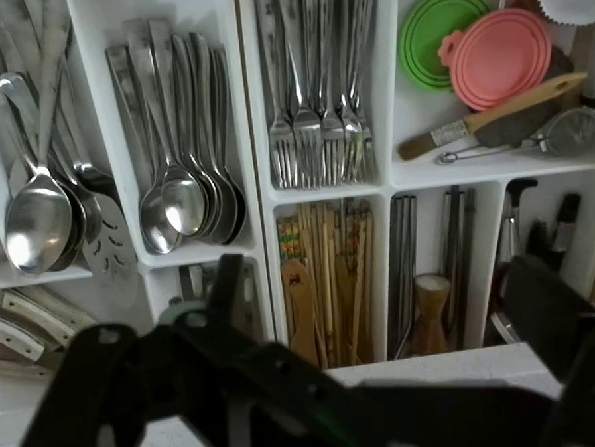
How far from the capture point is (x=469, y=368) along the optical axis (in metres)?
0.47

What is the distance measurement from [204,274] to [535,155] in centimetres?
36.9

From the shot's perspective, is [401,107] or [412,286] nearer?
[401,107]

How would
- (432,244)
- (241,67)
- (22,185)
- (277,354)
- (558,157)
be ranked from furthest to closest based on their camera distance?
1. (432,244)
2. (558,157)
3. (22,185)
4. (241,67)
5. (277,354)

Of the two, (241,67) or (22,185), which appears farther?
(22,185)

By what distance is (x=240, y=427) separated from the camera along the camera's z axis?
0.10m

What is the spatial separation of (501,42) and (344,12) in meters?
0.14

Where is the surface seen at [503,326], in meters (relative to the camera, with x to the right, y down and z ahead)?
(0.240, 0.121, 0.580)

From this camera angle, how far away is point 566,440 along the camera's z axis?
73 mm

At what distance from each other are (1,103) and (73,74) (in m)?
0.07

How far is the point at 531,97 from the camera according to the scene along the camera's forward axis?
0.45m

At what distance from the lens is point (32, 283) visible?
47.1cm

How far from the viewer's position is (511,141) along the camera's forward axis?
1.638 ft

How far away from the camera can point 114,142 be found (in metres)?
0.42

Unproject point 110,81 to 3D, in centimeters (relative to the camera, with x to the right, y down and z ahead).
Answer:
(-16.3, -12.3, 41.7)

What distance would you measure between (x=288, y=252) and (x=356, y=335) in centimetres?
14.0

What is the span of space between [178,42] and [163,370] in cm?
36.6

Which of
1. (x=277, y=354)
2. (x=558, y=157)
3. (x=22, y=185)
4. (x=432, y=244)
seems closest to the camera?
(x=277, y=354)

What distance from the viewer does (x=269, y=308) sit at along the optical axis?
52.4cm

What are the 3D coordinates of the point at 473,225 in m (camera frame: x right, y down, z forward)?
(0.197, 0.002, 0.551)

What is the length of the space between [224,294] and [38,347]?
0.49 metres

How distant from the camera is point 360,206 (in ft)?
1.70

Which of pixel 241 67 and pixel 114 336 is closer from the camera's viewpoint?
pixel 114 336
